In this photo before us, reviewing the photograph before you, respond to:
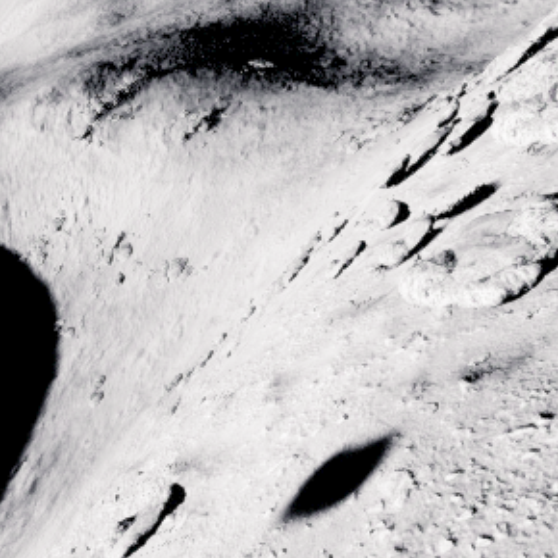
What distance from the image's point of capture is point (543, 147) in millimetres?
6650

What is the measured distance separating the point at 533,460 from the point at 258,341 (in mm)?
5699

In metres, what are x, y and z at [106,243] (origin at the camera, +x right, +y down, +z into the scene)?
(-15.35, -3.23, 53.43)

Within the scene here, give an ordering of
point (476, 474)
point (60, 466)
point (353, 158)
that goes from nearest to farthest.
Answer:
point (476, 474)
point (60, 466)
point (353, 158)

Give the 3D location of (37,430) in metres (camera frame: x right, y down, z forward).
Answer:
(-14.77, 9.11, 36.97)

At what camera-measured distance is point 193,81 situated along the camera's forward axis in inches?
2455

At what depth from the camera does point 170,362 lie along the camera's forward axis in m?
33.2

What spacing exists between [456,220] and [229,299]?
88.5 feet

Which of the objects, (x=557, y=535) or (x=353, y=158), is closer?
(x=557, y=535)

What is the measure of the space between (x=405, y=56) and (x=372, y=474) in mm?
59444

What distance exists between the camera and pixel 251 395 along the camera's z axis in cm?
606

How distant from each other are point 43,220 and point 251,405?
5842 centimetres

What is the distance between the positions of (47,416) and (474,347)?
126 ft

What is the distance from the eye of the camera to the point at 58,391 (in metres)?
40.4

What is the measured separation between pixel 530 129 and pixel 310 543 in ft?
10.8

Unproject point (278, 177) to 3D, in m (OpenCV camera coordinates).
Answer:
(-0.19, -7.25, 43.48)

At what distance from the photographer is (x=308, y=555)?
298 cm

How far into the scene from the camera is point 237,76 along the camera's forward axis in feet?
203

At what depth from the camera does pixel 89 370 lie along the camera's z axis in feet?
133

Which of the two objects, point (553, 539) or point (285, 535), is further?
point (285, 535)

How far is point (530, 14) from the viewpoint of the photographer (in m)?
54.7

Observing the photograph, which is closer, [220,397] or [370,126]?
[220,397]

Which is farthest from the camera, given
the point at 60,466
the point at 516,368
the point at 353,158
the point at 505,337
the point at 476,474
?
the point at 353,158
